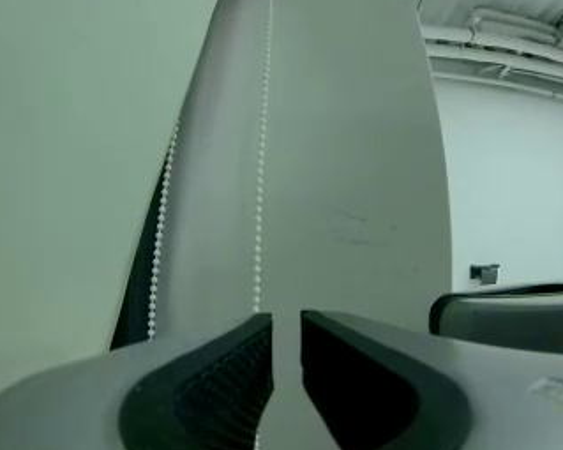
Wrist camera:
Pick the nearer of pixel (454, 4) and pixel (390, 83).
Pixel (390, 83), by the look of it.
For this image, determine the depth of pixel (265, 11).
Looks like 21.3cm.
Depth to pixel (360, 187), please.
Roughly 19.3cm from the viewpoint.
What's the distance to pixel (468, 2) from the camera position?
The camera is 123.0cm from pixel (468, 2).
